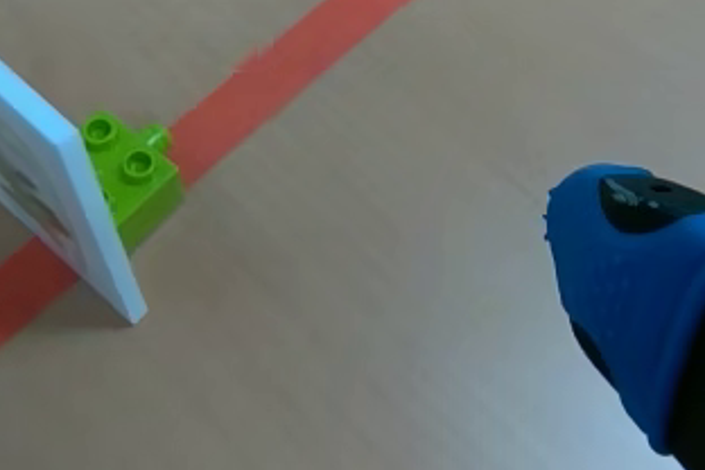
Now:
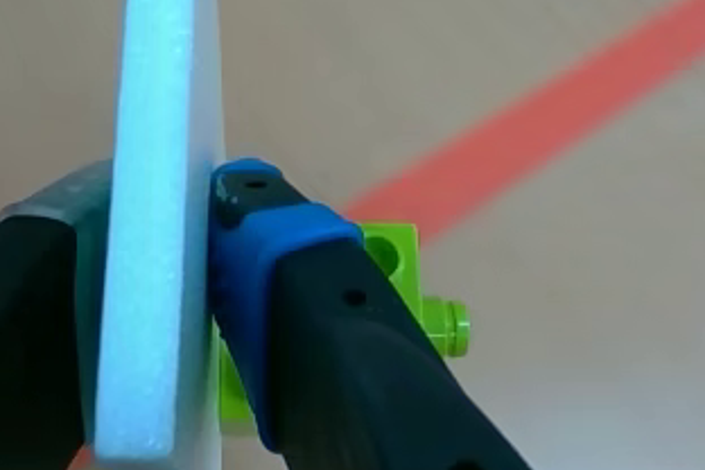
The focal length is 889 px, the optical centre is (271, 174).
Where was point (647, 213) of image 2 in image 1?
out of view
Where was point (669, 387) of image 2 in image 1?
[609, 85]
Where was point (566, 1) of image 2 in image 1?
out of view
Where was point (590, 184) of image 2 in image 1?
out of view
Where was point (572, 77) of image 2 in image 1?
out of view
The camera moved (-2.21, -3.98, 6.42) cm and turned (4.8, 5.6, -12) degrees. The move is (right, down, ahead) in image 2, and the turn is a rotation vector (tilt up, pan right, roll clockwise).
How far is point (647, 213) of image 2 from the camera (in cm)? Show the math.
Match in image 1: out of view, so can't triangulate
Estimated depth ≈ 25.7 cm
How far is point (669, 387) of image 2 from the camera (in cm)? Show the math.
Match in image 1: (609, 85)
Lens distortion: small
With the camera's turn undone = (609, 85) rotated by (-4.8, -5.6, 12) degrees = (516, 222)
Parallax in y = 222 − 387 = -165 px
Pixels from centre = 222 − 174 = 48 px
Depth = (focal length × move down − pixels from centre × move ahead) ÷ parallax = (889 × (-3.98) − 48 × 6.42) ÷ (-165) = (-3538.22 − 308.16) ÷ (-165) = -3846.38 ÷ (-165) = 23.3 cm
